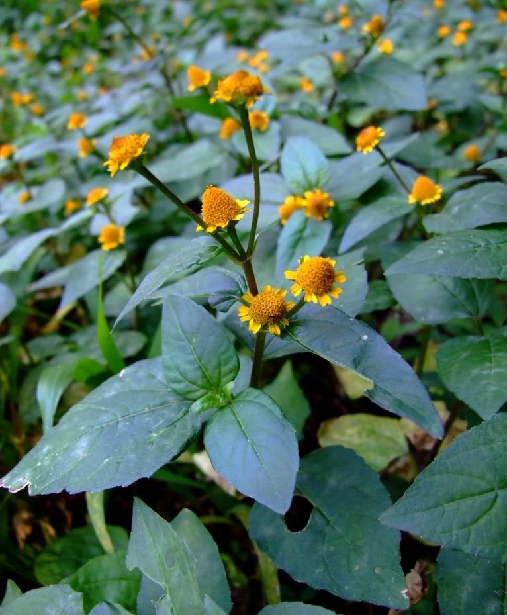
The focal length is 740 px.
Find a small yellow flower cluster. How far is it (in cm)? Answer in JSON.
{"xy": [307, 204], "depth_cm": 22.2}
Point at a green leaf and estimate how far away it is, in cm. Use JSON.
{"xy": [337, 532], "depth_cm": 17.1}
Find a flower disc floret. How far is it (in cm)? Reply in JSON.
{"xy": [239, 89], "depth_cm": 17.7}
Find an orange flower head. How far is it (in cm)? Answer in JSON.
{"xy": [125, 151], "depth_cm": 16.7}
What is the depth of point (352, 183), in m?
0.231
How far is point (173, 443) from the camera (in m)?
0.163
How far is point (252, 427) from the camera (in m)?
0.160
